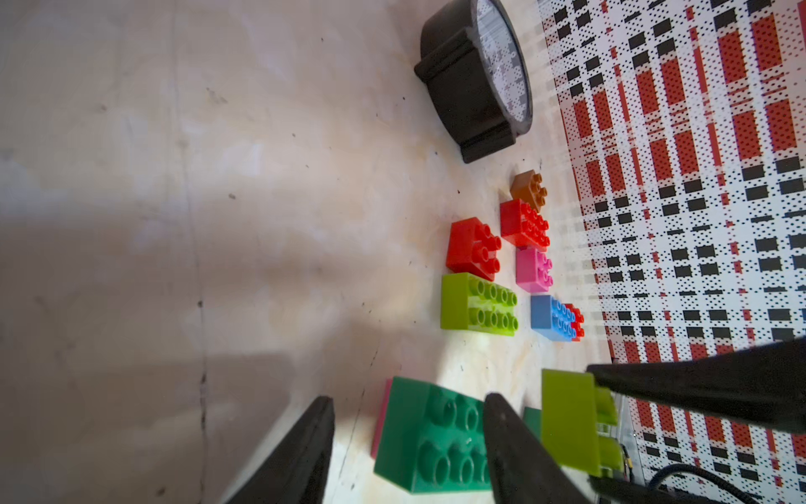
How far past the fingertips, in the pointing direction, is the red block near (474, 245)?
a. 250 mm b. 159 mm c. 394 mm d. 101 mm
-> d.
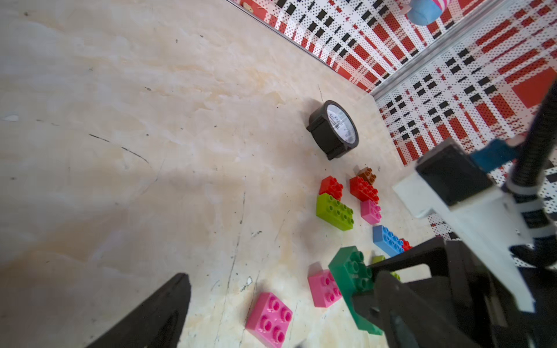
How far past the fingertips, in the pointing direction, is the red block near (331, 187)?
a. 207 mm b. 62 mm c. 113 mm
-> a.
